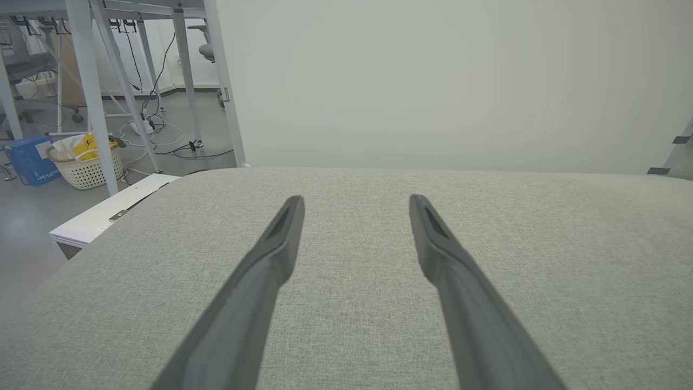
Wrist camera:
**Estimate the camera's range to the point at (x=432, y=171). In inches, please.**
19.1 in.

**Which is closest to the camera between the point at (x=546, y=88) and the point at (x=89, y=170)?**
The point at (x=546, y=88).

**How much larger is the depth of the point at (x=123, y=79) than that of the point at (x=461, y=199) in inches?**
28.8 in.

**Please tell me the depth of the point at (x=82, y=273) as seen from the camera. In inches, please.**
11.1 in.

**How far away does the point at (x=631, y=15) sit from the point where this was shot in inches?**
20.5 in.

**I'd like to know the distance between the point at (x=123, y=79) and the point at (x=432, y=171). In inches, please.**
54.0 in.

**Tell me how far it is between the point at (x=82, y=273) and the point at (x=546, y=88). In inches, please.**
35.3 in.

